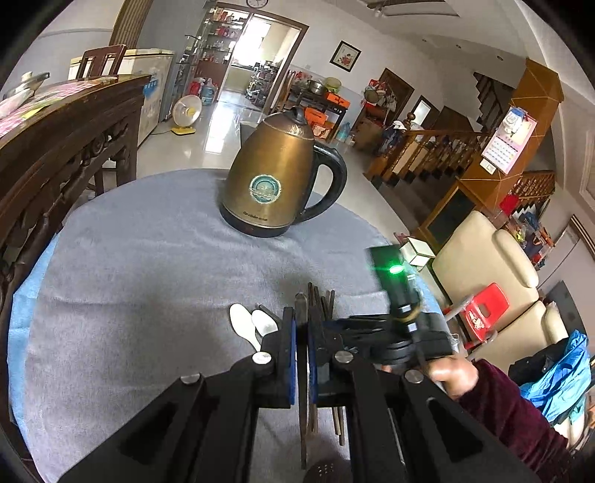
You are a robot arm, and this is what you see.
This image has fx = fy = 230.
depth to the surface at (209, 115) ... 261.9cm
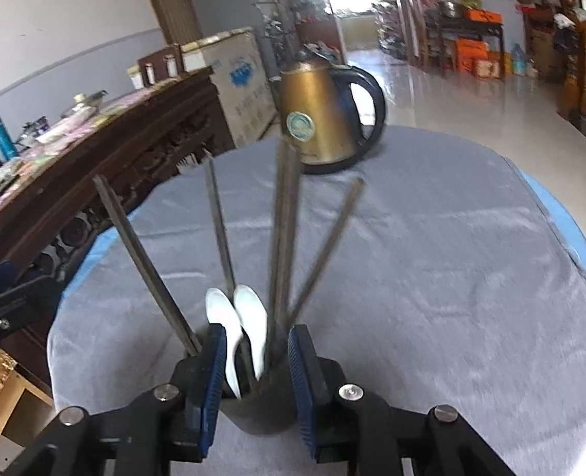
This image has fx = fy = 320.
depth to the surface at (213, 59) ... 162.5cm
